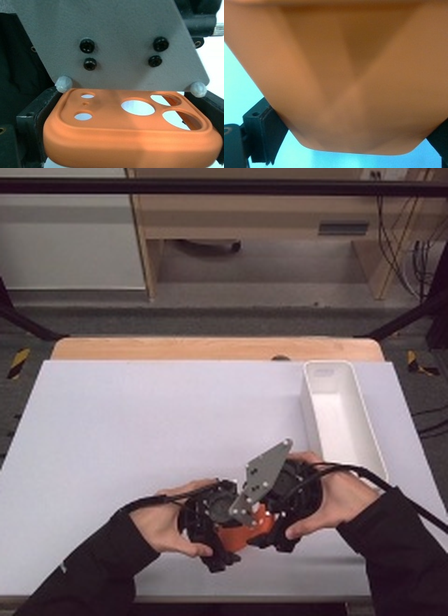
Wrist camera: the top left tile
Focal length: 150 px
What's the distance to the grey plate at (x=113, y=45) from the camera position? A rough figure will do.
Roughly 5 cm from the viewpoint.
So how far away from us is pixel (x=152, y=72) in this picture? A rough figure will do.
That's 6 cm.
From where this photo was taken, how far away is pixel (x=159, y=23)? A rough figure will do.
Close to 5 cm.
Measure pixel (x=152, y=72) to pixel (x=159, y=23), straight line. A rough figure will do.
That's roughly 2 cm.
